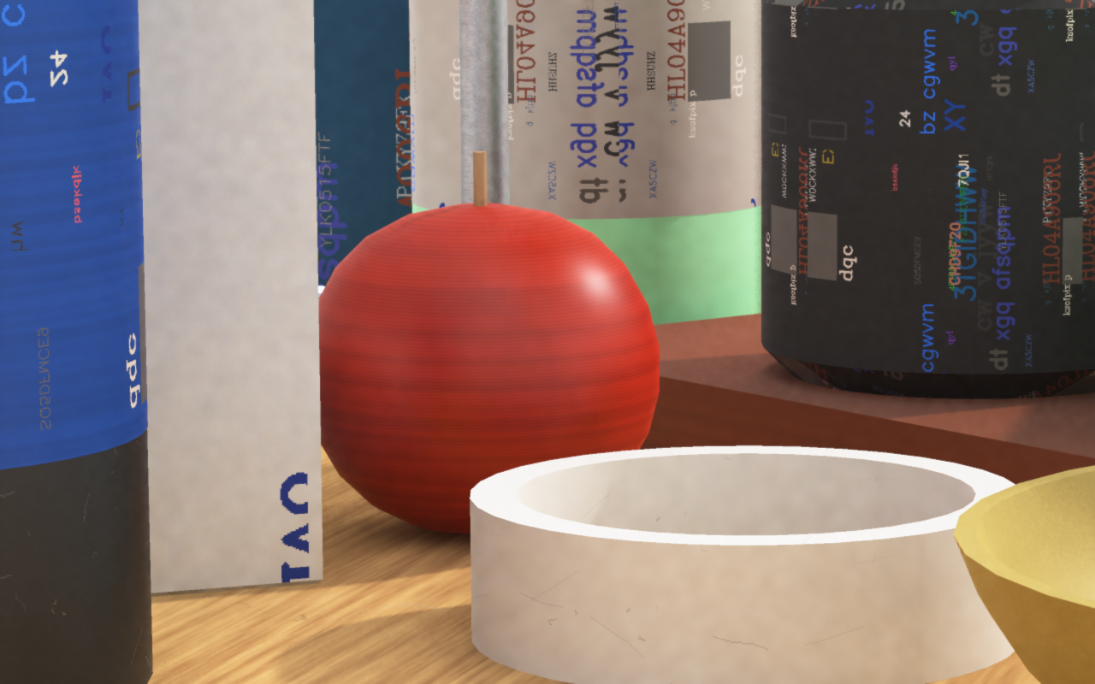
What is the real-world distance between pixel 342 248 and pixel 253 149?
355 mm

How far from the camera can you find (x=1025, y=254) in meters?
0.78

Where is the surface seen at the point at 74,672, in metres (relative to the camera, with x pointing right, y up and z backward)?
(-0.072, -0.050, -0.597)

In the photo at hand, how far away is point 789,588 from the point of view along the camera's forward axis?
1.985 feet

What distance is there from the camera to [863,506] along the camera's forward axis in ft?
2.23

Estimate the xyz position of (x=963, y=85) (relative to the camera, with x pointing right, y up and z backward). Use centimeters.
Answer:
(8.2, 5.1, -77.6)

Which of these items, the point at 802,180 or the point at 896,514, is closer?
the point at 896,514

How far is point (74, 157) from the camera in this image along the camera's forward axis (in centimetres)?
58.8

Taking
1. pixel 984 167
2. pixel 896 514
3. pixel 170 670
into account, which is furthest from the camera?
pixel 984 167

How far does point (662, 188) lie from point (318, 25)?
0.502 ft

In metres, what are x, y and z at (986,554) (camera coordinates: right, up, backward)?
(0.058, -0.028, -0.519)

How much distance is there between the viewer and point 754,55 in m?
0.93

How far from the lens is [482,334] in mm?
708

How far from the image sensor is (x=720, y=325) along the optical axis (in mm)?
901

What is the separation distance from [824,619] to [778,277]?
0.690 ft

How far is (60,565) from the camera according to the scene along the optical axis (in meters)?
0.59

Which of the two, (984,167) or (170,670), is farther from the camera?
(984,167)

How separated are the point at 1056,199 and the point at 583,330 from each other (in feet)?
0.39

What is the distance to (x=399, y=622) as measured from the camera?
0.66 m

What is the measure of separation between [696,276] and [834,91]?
0.14 meters

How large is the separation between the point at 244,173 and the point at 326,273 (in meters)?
0.36

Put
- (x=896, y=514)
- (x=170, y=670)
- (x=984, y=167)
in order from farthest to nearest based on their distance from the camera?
(x=984, y=167), (x=896, y=514), (x=170, y=670)
